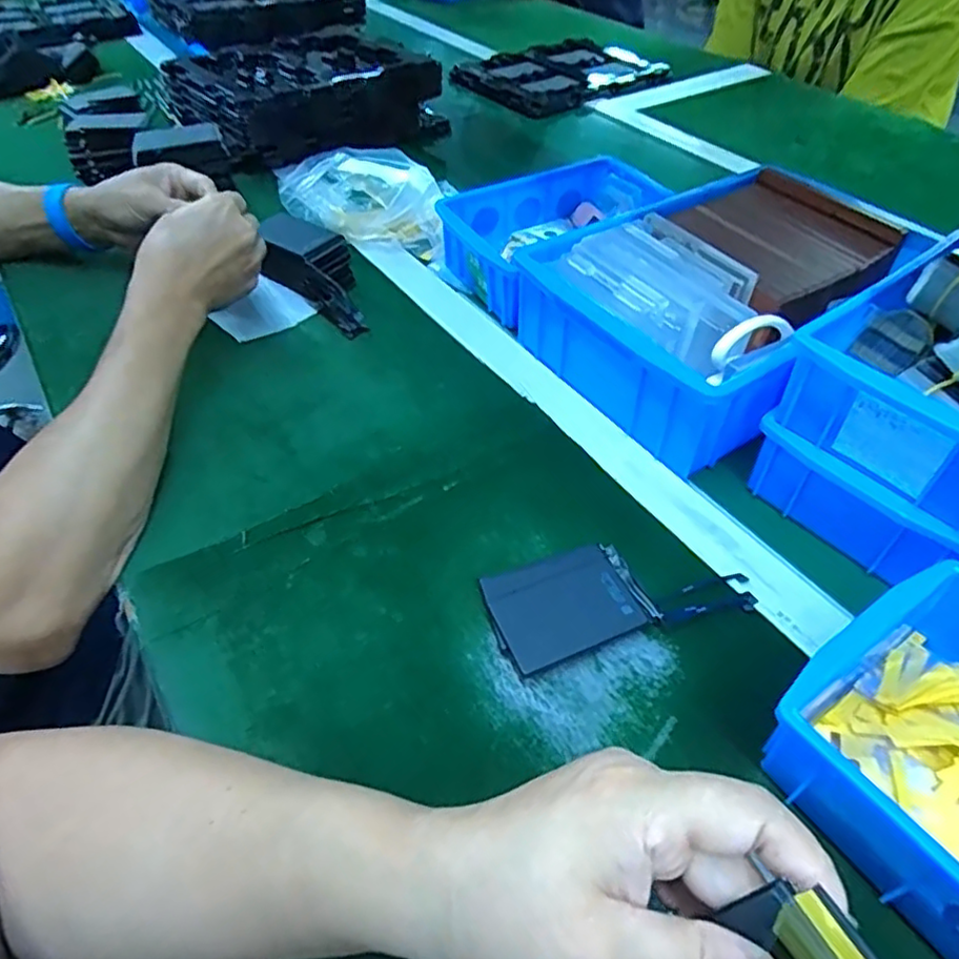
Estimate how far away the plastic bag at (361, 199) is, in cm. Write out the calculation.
Edges: (275, 174), (438, 215)
Real size ~ 16.6 cm
Size in the image = sqrt((438 - 275)**2 + (215 - 174)**2) = 168 px
Focal length ~ 660 px
Depth = focal length * real size / size in the image = 660 * 16.6 / 168 = 65.2 cm
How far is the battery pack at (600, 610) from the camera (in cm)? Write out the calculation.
Edges: (500, 649), (744, 574)
Real size ~ 14.6 cm
Size in the image = sqrt((744 - 500)**2 + (649 - 574)**2) = 255 px
Depth = focal length * real size / size in the image = 660 * 14.6 / 255 = 37.8 cm
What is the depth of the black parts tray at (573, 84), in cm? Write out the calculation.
Edges: (450, 77), (669, 66)
Real size ~ 33.4 cm
Size in the image = sqrt((669 - 450)**2 + (77 - 66)**2) = 219 px
Depth = focal length * real size / size in the image = 660 * 33.4 / 219 = 100.7 cm
